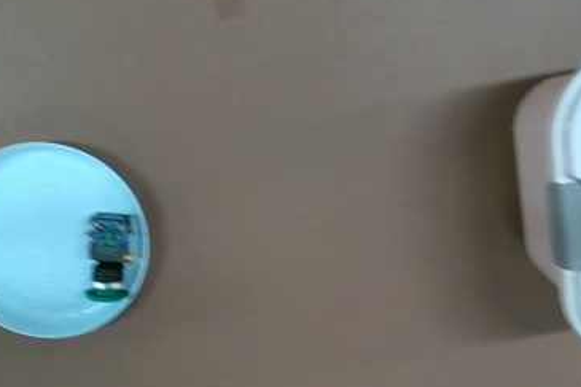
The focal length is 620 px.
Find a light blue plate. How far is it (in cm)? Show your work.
Location: (19, 209)
Edges: (45, 144), (45, 336)
Apparent size = 336 - 144 = 192 px
Real size ≈ 18.2 cm
Distance = focal length * real size / apparent size = 620 * 18.2 / 192 = 58.8 cm
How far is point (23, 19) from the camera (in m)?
0.548
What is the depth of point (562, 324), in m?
0.623
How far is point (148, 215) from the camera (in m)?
0.584
